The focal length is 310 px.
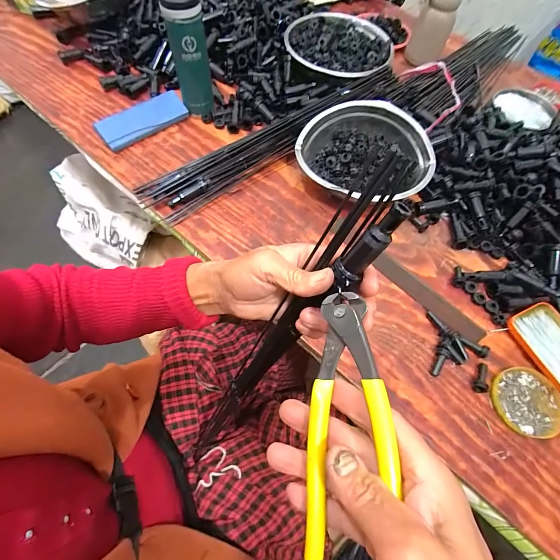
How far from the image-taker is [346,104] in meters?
0.530

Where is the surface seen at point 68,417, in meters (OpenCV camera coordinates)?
(-0.150, 0.098, 0.222)

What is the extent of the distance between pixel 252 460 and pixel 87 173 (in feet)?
3.062

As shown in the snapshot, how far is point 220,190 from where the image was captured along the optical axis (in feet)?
1.743

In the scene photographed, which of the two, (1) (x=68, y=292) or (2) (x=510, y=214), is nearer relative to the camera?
(1) (x=68, y=292)

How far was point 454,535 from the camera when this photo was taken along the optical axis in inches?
5.49

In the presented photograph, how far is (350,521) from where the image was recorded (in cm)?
19.2

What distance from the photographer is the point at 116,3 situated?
71.7cm

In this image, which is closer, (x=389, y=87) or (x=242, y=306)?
(x=242, y=306)

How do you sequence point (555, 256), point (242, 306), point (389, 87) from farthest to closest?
point (389, 87) > point (555, 256) > point (242, 306)

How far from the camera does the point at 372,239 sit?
211mm

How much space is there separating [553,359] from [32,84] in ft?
3.456

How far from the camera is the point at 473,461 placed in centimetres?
37.2

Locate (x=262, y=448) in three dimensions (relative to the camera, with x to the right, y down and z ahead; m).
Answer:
(-0.029, 0.269, 0.497)

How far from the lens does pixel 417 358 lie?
0.425 meters

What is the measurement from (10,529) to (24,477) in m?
0.026

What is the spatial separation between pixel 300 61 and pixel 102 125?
405 mm

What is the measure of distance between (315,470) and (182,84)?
0.753 meters

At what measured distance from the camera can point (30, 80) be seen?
658mm

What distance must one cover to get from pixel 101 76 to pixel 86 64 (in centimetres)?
6.1

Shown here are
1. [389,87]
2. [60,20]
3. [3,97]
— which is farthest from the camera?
[3,97]

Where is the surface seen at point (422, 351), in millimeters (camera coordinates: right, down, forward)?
(196, 98, 429)

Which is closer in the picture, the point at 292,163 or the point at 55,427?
the point at 55,427
